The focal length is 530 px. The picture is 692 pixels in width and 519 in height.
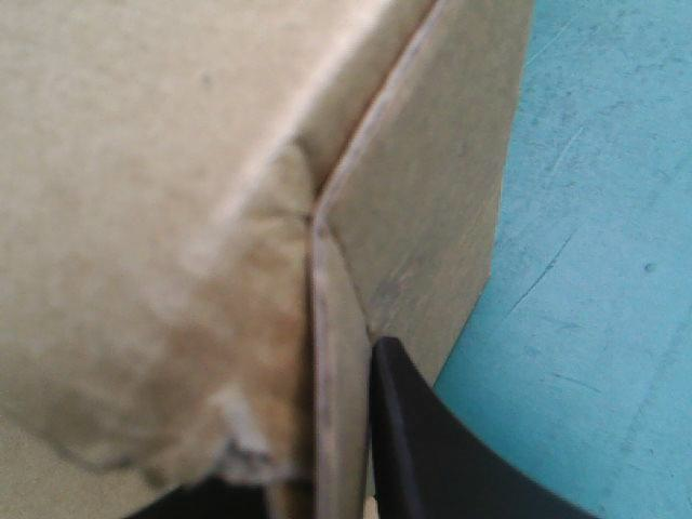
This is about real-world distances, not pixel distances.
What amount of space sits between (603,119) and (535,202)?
0.049 m

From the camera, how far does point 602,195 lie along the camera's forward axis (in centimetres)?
23.2

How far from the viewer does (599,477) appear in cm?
20.2

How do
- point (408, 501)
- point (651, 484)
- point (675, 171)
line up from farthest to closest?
point (675, 171)
point (651, 484)
point (408, 501)

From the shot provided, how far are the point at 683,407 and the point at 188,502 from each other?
20.4cm

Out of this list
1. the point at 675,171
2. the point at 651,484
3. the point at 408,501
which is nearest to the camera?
the point at 408,501

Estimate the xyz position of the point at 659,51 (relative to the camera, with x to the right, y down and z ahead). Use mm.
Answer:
(142, -83, 243)

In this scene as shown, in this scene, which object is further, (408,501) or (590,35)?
(590,35)

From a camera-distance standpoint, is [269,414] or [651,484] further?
[651,484]

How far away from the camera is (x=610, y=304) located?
21.8 cm

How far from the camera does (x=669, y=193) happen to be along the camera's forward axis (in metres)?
0.225

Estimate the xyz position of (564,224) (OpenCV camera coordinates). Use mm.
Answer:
(95, -4, 232)

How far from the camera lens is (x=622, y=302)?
217 millimetres

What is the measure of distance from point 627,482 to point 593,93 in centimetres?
16.3

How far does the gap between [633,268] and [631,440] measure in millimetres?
67

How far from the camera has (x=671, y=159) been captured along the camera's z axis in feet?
0.750

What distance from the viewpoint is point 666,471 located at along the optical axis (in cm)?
19.7

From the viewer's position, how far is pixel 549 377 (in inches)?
8.49

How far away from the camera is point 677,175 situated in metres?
0.226

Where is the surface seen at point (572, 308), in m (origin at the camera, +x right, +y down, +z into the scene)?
(0.094, 0.031, 0.221)

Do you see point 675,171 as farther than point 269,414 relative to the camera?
Yes

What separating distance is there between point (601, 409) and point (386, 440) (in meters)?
0.159

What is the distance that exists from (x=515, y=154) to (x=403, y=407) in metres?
0.185
